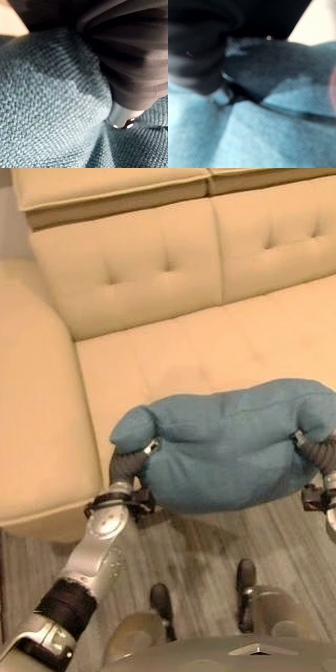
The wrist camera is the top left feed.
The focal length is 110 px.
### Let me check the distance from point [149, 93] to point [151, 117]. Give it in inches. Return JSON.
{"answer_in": 1.0}

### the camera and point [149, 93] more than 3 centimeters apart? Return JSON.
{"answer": true}

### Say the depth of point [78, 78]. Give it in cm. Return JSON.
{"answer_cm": 6.5}

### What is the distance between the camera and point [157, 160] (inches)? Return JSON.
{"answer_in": 2.8}

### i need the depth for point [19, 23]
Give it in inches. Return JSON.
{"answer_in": 4.0}

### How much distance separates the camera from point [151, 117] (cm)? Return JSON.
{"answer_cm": 7.7}

